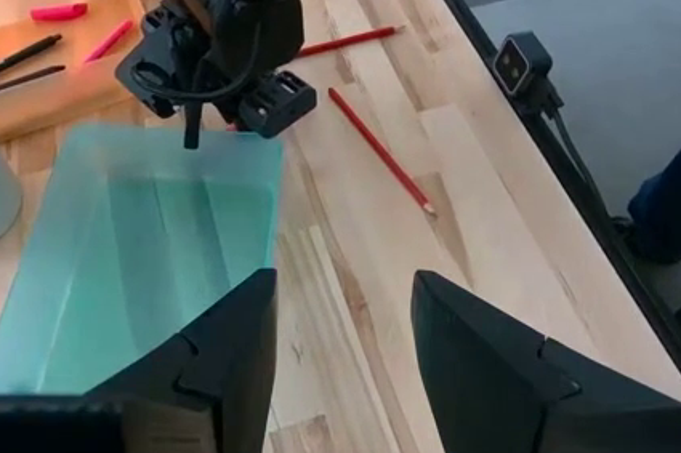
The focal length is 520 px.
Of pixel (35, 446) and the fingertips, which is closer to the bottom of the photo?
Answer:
Pixel (35, 446)
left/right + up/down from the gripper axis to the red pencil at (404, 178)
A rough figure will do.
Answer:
Right by 8 cm, down by 9 cm
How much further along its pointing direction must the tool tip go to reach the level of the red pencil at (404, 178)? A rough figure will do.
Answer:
Approximately 37 cm
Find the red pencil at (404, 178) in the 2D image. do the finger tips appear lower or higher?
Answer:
Lower
